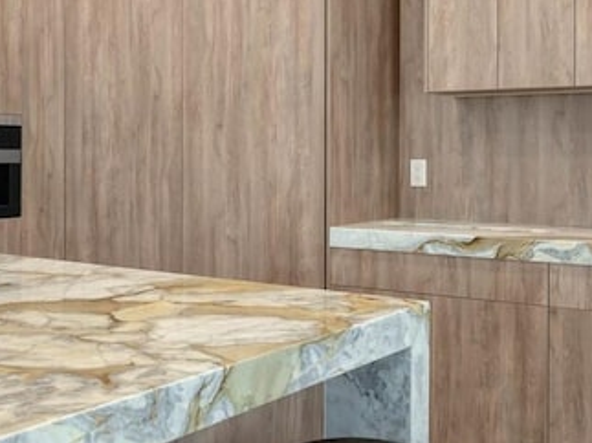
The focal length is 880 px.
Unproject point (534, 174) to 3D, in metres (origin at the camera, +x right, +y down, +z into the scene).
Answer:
(0.99, -0.19, 3.59)

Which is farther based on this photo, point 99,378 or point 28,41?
point 28,41

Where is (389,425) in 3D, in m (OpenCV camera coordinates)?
(0.18, 0.39, 1.71)

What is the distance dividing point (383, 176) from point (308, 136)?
45 centimetres

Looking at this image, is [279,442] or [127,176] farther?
[127,176]

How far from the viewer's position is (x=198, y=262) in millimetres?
3934

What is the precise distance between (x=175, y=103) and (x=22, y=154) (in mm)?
899

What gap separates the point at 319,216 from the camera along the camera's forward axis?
3.57 metres

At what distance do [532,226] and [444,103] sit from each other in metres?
0.67

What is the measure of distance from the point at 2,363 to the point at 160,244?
113 inches

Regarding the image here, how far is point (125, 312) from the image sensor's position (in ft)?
5.12

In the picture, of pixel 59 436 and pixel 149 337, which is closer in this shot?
pixel 59 436

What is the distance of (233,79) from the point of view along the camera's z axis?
3796 mm

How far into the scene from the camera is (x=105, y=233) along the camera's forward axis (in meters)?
4.27

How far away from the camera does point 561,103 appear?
11.5 ft

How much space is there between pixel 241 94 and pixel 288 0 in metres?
0.45

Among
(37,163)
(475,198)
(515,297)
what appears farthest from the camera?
(37,163)

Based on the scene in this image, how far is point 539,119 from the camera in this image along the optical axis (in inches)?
141

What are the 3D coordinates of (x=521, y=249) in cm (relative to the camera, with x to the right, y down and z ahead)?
(79, 10, 306)

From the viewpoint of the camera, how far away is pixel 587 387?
2994 millimetres

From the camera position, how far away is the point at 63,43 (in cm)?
437

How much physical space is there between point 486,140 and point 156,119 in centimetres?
150

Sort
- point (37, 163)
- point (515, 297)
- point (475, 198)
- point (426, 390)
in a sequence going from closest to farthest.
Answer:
point (426, 390) → point (515, 297) → point (475, 198) → point (37, 163)
